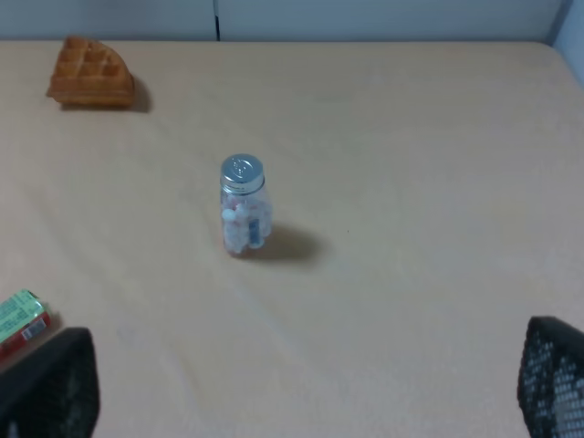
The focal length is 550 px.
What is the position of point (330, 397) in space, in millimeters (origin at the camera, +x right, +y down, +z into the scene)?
(26, 124, 389)

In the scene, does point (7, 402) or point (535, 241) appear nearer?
point (7, 402)

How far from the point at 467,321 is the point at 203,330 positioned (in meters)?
0.203

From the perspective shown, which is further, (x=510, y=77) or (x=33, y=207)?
(x=510, y=77)

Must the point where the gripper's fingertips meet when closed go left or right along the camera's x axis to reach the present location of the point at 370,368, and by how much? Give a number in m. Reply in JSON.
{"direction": "right", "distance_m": 0.053}

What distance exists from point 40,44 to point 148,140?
0.204 meters

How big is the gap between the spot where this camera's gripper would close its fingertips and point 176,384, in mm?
294

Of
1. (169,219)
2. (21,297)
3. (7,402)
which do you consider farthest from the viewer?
(169,219)

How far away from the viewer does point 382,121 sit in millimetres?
580

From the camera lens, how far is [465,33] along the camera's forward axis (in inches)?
26.94

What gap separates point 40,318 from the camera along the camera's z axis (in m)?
0.398

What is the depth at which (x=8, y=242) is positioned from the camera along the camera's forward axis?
45.7 centimetres

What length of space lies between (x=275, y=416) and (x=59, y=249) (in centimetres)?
22.2

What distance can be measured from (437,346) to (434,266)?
73 millimetres

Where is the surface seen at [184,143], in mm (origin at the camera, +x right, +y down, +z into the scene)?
(-106, -73, 542)

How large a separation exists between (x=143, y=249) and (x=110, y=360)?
3.86 inches

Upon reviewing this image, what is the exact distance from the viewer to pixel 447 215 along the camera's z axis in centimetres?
50.2

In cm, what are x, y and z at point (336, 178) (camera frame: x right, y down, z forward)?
(4.0, -3.9, 52.4)

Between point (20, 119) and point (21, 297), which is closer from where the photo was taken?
point (21, 297)

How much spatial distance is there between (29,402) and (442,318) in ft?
1.231

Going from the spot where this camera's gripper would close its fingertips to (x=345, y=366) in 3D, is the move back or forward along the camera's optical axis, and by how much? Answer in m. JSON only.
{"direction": "forward", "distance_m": 0.284}

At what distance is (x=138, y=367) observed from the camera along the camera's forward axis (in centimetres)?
39.5

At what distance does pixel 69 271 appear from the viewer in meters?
0.442

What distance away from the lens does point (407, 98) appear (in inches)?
23.92

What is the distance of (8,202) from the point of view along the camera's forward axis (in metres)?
0.484

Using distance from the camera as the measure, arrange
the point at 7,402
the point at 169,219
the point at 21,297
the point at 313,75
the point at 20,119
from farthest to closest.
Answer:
the point at 313,75, the point at 20,119, the point at 169,219, the point at 21,297, the point at 7,402

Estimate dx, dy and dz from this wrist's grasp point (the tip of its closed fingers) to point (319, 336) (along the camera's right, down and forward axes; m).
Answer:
(0.017, 0.058, 0.298)
